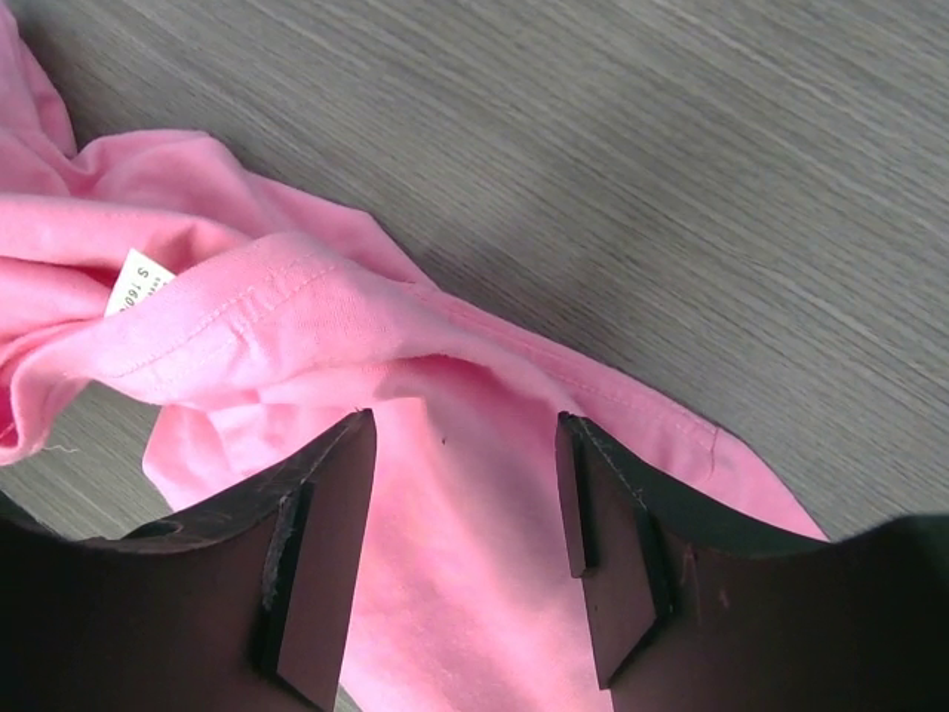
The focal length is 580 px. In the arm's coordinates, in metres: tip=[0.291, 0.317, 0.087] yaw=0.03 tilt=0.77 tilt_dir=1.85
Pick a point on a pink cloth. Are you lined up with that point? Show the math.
Pink cloth: at (294, 319)
Spot straight below the gripper: (474, 417)
Error right in the image ≈ -0.043 m
Error up in the image ≈ 0.026 m
Image right, in the arm's axes = (cos(yaw), sin(yaw)) = (cos(0.03), sin(0.03)) = (1.000, 0.030)
Image up, in the arm's axes = (-sin(yaw), cos(yaw)) = (-0.030, 1.000)
Move = error right · image right + error up · image up = -0.043 · (1.000, 0.030) + 0.026 · (-0.030, 1.000) = (-0.044, 0.025) m
New position = tip + move = (0.291, 0.317) + (-0.044, 0.025) = (0.247, 0.342) m
Length of the move = √((-0.044)² + 0.025²) = 0.051 m
Lined up (within 0.02 m)? 0.051 ≥ 0.02, so no
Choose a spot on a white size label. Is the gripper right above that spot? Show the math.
White size label: at (143, 275)
Spot straight below the gripper: (474, 417)
Error right in the image ≈ -0.085 m
Error up in the image ≈ 0.038 m
Image right, in the arm's axes = (cos(yaw), sin(yaw)) = (cos(0.03), sin(0.03)) = (1.000, 0.030)
Image up, in the arm's axes = (-sin(yaw), cos(yaw)) = (-0.030, 1.000)
Move = error right · image right + error up · image up = -0.085 · (1.000, 0.030) + 0.038 · (-0.030, 1.000) = (-0.086, 0.035) m
New position = tip + move = (0.291, 0.317) + (-0.086, 0.035) = (0.205, 0.352) m
Length of the move = √((-0.086)² + 0.035²) = 0.093 m
Lined up (within 0.02 m)? 0.093 ≥ 0.02, so no
